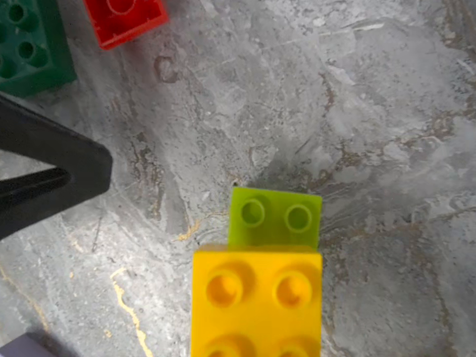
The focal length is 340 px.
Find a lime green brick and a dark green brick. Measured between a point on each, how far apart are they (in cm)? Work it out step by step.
Lime green brick: at (275, 218), depth ~ 11.8 cm
Dark green brick: at (12, 7), depth ~ 14.9 cm
Difference in the image plane ~ 14.2 cm
Depth difference = 14.9 - 11.8 = 3.1 cm
Total distance = sqrt(difference in the image plane**2 + depth difference**2) = sqrt(14.2**2 + 3.1**2) = 14.5 cm
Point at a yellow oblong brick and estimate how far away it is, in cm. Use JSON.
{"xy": [257, 312], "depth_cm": 8.1}
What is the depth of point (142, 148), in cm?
16.9
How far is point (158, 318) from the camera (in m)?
0.170
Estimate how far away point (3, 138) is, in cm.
10.6
